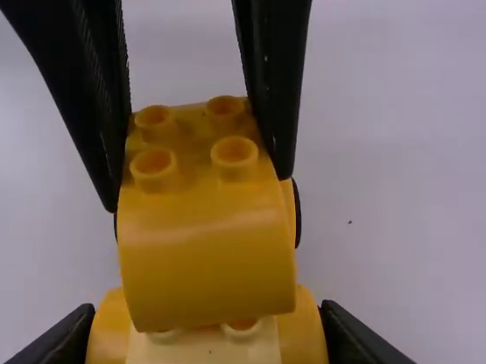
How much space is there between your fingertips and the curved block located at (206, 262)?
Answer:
1.5in.
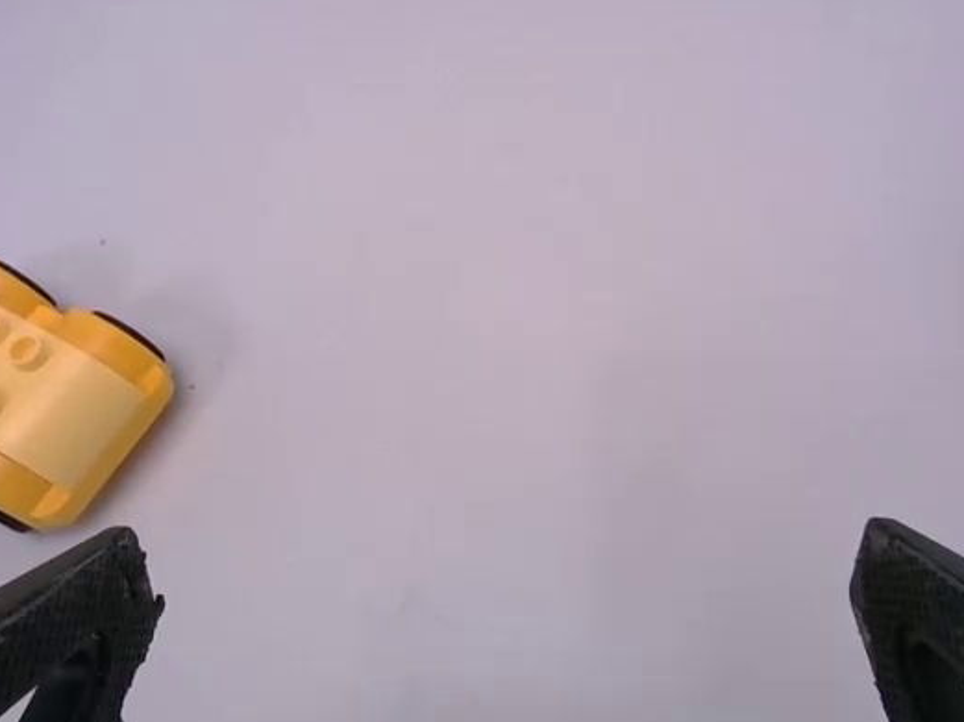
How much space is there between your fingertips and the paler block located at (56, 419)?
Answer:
5.9in.
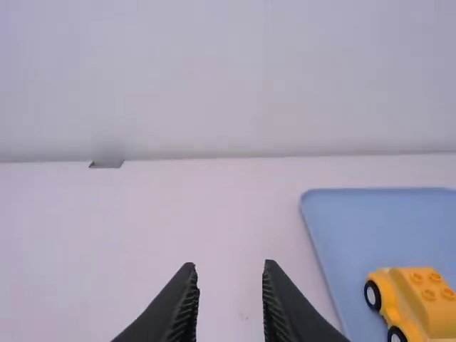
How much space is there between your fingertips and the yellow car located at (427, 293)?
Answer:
9.3in.
